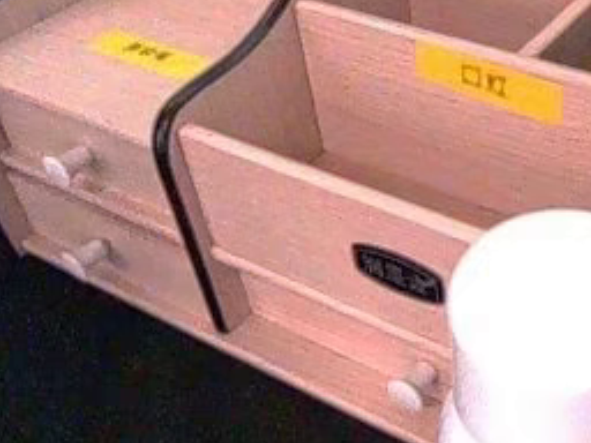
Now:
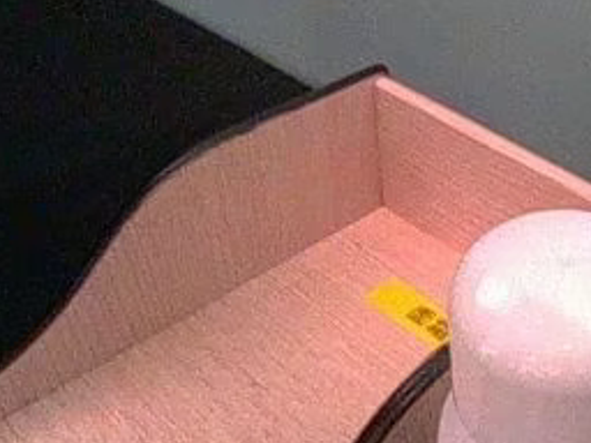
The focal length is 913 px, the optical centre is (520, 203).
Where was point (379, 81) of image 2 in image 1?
out of view
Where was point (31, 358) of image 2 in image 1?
out of view
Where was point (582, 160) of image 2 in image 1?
out of view
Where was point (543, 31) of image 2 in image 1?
out of view
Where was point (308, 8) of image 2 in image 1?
out of view
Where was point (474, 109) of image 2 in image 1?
out of view
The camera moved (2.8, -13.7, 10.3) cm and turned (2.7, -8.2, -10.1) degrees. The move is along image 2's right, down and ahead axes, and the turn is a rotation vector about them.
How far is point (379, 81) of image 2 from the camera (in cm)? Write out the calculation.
Same point in image 1: out of view, so can't triangulate
Depth ≈ 31.0 cm
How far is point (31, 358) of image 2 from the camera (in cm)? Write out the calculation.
Same point in image 1: out of view, so can't triangulate
Depth ≈ 25.6 cm
